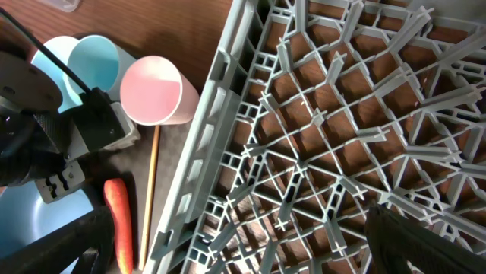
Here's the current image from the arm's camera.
Should a stitched panorama frame go on the left or right edge to reveal more space on the pink cup at column 156, row 90's side of the gripper?
Answer: Left
Say someone nudges the rack at column 319, row 137 straight toward the middle of the picture. Would it slide right or left?
Answer: Left
For someone facing the lens head-on, which arm, right or left, would have to reach across their body to touch the pink cup at column 156, row 90?
Answer: Left
